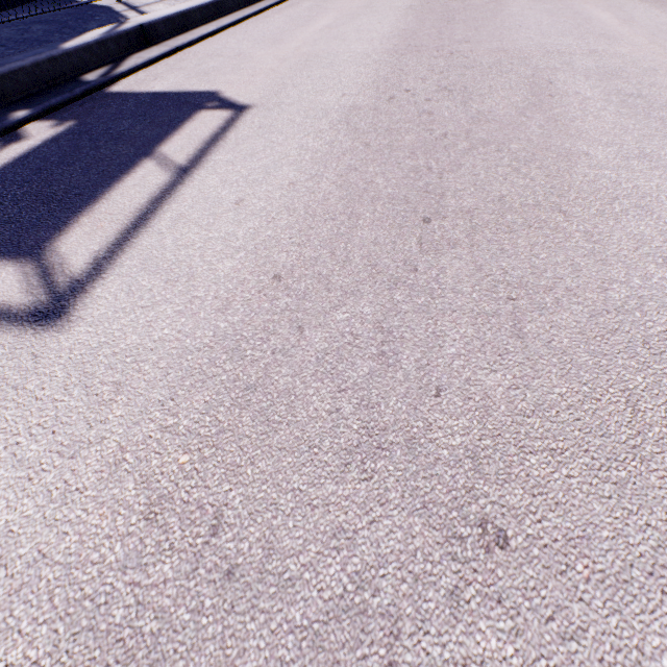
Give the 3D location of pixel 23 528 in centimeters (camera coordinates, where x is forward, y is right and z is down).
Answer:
(82, -76, 48)

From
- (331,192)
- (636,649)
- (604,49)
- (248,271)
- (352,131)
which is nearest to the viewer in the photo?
(636,649)

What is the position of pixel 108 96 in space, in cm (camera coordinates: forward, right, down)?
(314, -212, -223)

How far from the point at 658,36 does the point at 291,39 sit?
13.6 feet

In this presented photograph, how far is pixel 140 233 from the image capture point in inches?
63.9

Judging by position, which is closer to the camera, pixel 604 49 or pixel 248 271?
pixel 248 271

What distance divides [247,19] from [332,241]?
646 centimetres

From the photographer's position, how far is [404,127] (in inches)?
90.4

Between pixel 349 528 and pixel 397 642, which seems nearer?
pixel 397 642

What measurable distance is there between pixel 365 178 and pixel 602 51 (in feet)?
11.1

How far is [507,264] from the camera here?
135 cm

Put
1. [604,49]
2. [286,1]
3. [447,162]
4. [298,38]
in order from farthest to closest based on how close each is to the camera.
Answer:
1. [286,1]
2. [298,38]
3. [604,49]
4. [447,162]

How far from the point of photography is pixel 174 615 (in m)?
0.70

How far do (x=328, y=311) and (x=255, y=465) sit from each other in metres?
0.58

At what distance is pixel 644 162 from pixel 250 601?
2.65 m

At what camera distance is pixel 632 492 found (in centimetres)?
80

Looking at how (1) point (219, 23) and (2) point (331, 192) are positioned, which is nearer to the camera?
(2) point (331, 192)

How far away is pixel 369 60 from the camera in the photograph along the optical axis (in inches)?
137

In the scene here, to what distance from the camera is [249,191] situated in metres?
1.84

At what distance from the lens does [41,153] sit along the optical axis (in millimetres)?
2332

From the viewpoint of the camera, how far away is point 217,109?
8.97ft

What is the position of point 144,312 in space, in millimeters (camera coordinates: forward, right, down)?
(1276, -724, -82)

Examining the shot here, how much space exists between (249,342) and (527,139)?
2158mm
